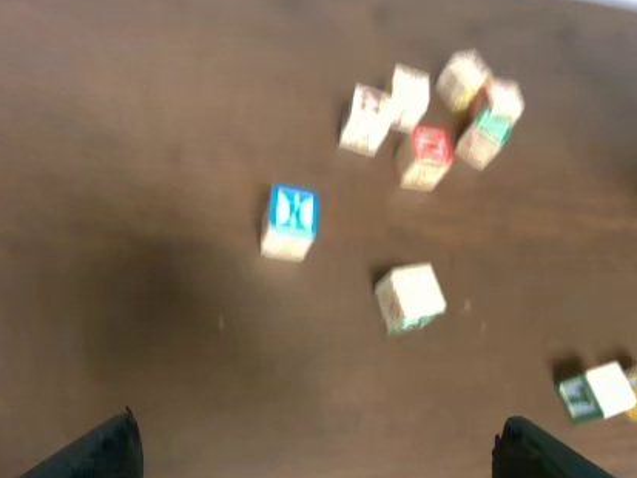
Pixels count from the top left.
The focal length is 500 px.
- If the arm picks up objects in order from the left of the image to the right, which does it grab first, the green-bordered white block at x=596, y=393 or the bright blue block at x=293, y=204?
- the bright blue block
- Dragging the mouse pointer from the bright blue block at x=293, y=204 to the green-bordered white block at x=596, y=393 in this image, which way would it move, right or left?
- right
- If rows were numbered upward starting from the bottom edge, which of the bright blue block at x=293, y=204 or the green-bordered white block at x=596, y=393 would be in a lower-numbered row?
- the green-bordered white block
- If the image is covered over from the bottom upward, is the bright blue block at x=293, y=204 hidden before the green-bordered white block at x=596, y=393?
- no
